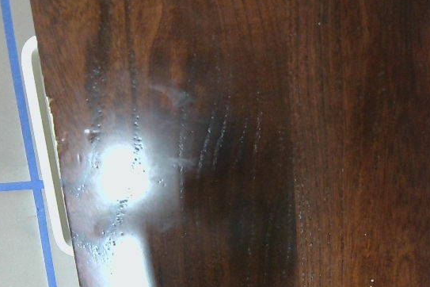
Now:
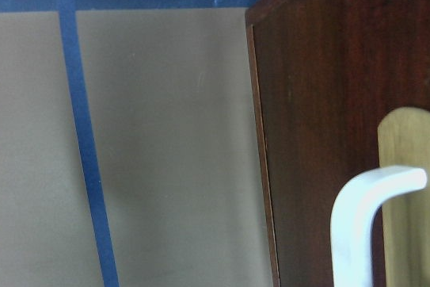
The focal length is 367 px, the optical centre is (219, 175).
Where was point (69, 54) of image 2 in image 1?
[4, 1]
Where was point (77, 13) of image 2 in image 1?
out of view
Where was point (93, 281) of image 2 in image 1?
[19, 139]
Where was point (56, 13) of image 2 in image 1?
out of view
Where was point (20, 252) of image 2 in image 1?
out of view
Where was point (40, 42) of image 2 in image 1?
out of view
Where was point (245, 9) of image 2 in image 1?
out of view
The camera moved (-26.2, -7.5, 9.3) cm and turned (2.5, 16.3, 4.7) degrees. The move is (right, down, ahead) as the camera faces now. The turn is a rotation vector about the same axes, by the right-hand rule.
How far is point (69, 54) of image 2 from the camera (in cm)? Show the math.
Match in image 1: (4, 1)
Lens distortion: small
Without the rotation = (4, 1) rotated by (-2.5, -16.3, -4.7) degrees = (-180, 5)
Disparity in x = -180 - 69 = -249 px
Pixels from centre = -180 - 219 = -399 px
Depth = (focal length × move right - pixels from centre × move ahead) / disparity = (367 × (-26.2) - (-399) × 9.3) / (-249) = (-9615.4 - (-3710.7)) / (-249) = -5904.7 / (-249) = 23.7 cm
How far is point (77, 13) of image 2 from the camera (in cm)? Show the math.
Match in image 1: out of view, so can't triangulate
Depth ≈ 23.2 cm
